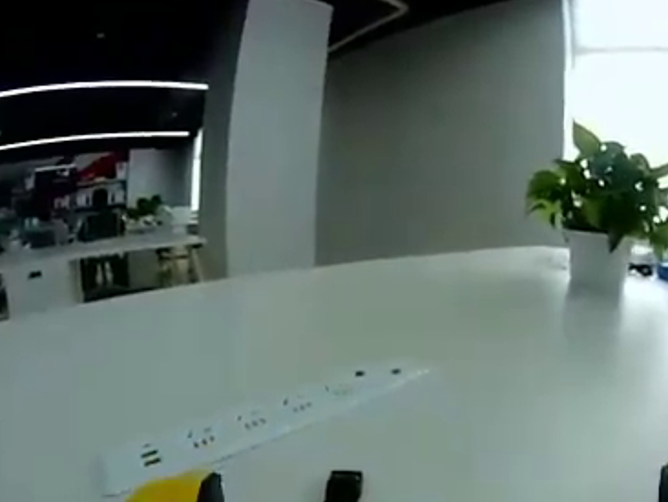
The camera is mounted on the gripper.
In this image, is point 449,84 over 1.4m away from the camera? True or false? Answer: True
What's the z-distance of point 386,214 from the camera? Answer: 3.11m
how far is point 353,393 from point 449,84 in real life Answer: 2.75m
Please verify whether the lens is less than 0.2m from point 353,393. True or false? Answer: False
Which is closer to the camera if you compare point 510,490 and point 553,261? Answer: Point 510,490
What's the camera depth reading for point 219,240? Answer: 2.43m
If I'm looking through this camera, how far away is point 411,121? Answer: 2.86m
